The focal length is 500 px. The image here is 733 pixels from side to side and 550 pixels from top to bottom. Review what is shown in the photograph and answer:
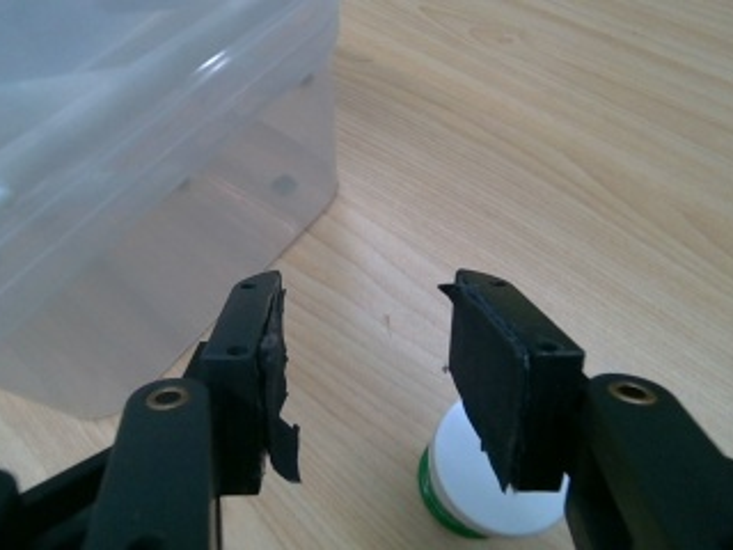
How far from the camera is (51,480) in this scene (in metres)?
0.060

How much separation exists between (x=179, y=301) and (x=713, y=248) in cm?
24.0

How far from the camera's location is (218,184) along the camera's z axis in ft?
0.558

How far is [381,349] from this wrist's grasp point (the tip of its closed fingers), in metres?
0.108

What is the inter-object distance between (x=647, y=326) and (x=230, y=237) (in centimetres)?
18.1

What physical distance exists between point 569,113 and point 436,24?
4.17 inches

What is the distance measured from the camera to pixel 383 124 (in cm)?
28.2

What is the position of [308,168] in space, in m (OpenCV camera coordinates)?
(-0.026, -0.046, 0.215)

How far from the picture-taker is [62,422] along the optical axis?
199 millimetres

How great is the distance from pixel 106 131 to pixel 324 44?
83 mm

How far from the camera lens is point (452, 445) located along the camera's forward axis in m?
0.144

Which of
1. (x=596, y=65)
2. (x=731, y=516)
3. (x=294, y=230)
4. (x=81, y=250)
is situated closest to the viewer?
(x=731, y=516)

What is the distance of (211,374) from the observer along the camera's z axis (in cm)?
7.1

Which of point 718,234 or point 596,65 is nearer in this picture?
point 718,234

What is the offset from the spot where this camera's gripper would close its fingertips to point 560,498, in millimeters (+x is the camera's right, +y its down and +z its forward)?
(52, 53, 24)

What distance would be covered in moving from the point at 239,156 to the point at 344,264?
84 mm

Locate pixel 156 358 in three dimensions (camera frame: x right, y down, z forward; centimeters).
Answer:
(-8.7, 3.5, 20.1)

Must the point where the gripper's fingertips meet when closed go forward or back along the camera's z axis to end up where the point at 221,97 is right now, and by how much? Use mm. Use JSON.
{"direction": "forward", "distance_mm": 32}

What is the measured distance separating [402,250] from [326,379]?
0.237ft

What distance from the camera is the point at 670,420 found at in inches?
2.54

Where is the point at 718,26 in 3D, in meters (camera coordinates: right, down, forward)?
(0.212, -0.151, 0.318)

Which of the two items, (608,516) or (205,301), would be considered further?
(205,301)

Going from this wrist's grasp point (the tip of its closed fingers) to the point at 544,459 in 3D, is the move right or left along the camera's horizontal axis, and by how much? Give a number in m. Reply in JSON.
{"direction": "right", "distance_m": 0.027}

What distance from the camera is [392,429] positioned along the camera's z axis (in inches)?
7.91

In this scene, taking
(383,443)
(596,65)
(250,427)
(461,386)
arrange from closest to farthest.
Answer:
(250,427) → (461,386) → (383,443) → (596,65)

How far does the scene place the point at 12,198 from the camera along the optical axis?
0.358 feet

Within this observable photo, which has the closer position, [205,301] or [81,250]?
[81,250]
